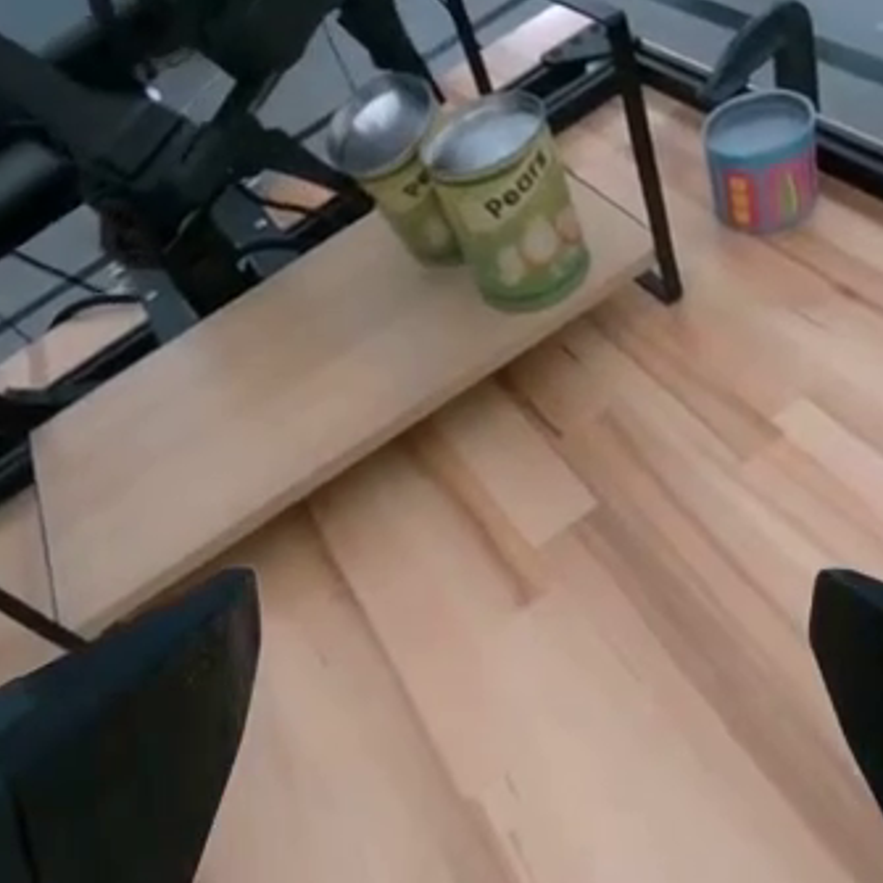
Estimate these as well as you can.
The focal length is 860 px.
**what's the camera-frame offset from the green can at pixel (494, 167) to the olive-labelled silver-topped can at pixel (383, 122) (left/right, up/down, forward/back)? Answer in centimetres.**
6.0 centimeters left, 4.4 centimeters up, 5.5 centimeters forward.

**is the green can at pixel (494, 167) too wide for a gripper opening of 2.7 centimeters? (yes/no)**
Yes.

